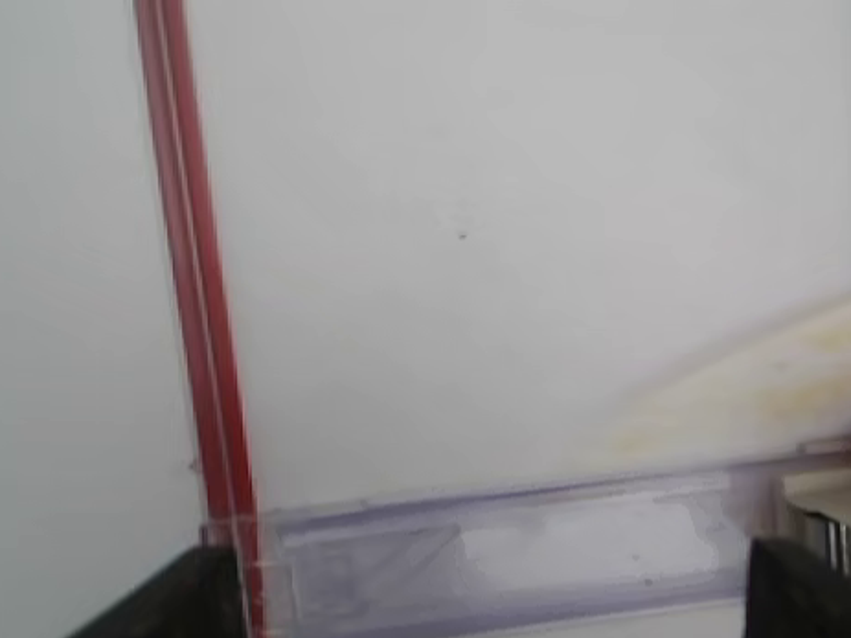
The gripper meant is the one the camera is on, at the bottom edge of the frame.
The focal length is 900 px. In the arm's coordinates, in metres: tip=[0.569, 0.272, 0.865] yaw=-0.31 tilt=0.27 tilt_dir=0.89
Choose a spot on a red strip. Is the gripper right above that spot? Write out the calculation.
Red strip: pixel (170, 87)
Where the gripper would land: (450, 468)
Gap right in the image ≈ -0.060 m
Gap up in the image ≈ 0.085 m
Image right, in the arm's axes = (cos(yaw), sin(yaw)) = (cos(-0.31), sin(-0.31)) = (0.952, -0.305)
Image up, in the arm's axes = (-sin(yaw), cos(yaw)) = (0.305, 0.952)
Move = gap right * image right + gap up * image up = -0.060 * (0.952, -0.305) + 0.085 * (0.305, 0.952) = (-0.031, 0.099) m
Goal = tip + move = (0.569, 0.272) + (-0.031, 0.099) = (0.538, 0.371) m
Distance to move = sqrt((-0.031)^2 + 0.099^2) = 0.104 m
Lined up (within 0.02 m)? 0.104 >= 0.02, so no
